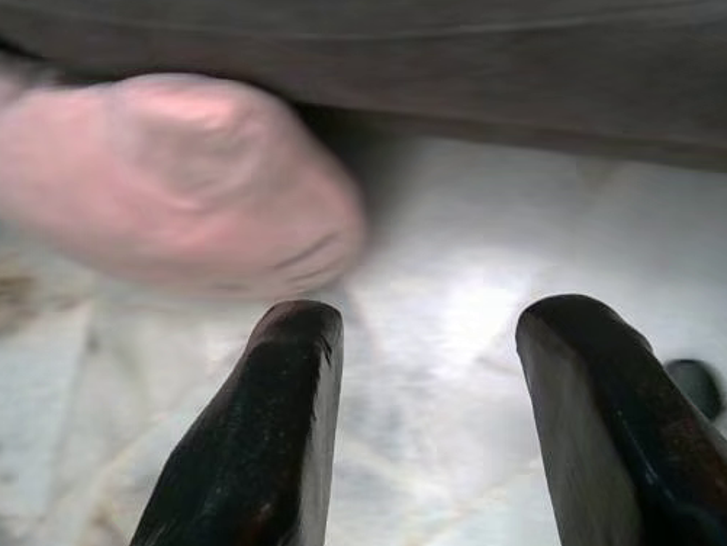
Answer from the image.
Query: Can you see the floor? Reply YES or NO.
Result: YES.
